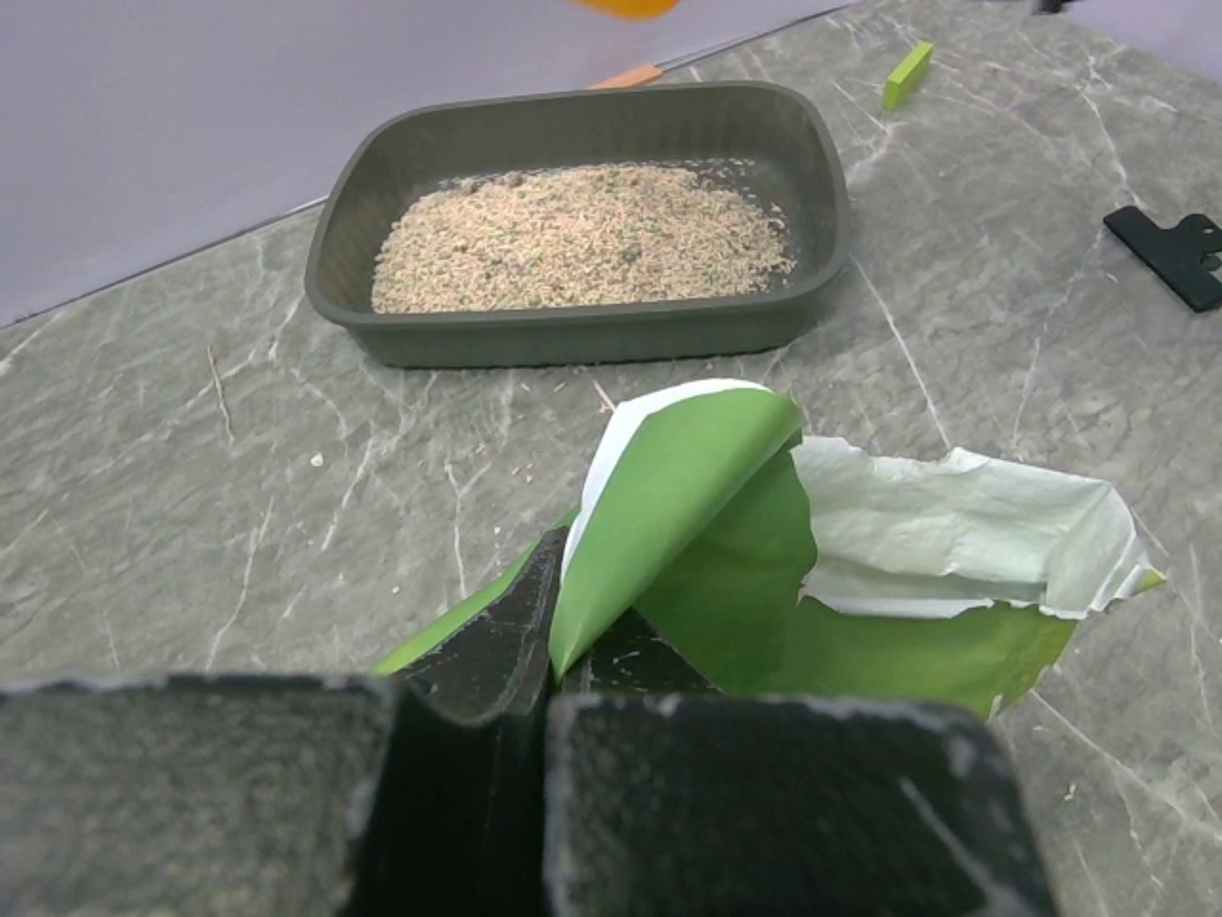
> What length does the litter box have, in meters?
Approx. 0.354 metres.
